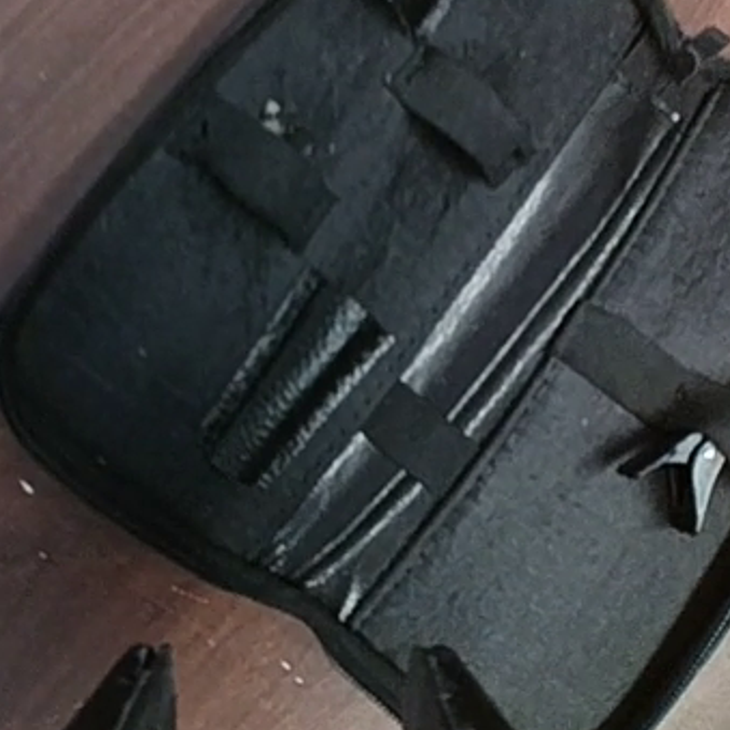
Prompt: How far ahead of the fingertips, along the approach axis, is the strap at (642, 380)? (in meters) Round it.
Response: The strap at (642, 380): 0.10 meters.

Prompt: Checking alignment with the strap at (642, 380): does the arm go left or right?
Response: Easy: right.

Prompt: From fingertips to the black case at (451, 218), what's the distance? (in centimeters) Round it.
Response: About 13 centimeters straight-line.

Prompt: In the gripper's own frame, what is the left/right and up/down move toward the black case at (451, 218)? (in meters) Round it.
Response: Move the gripper 0.04 meters right and 0.03 meters up.

